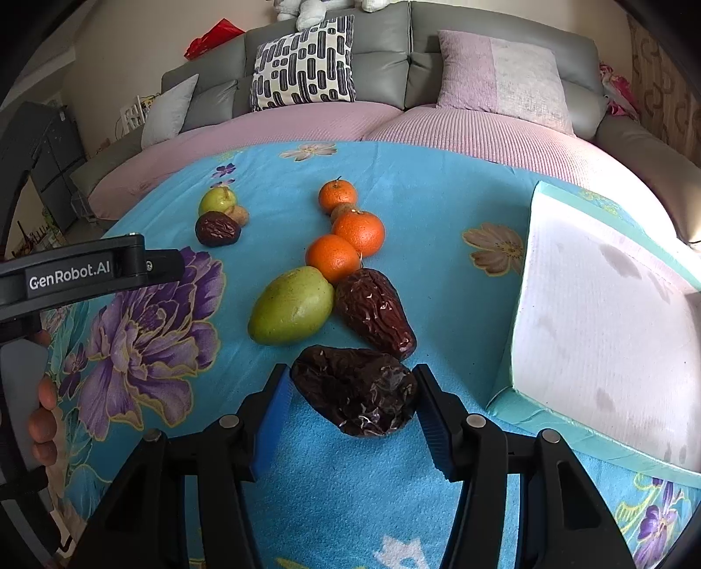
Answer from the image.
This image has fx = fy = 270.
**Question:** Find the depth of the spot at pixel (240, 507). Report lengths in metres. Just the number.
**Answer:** 0.045

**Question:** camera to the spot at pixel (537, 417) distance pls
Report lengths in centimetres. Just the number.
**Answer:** 8.7

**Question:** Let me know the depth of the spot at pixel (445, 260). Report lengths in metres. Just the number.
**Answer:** 0.184

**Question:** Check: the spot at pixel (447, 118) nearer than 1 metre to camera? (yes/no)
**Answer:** Yes.

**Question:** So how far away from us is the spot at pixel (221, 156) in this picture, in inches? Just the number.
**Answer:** 15.8

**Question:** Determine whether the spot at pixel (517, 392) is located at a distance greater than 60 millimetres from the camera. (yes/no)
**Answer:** Yes.

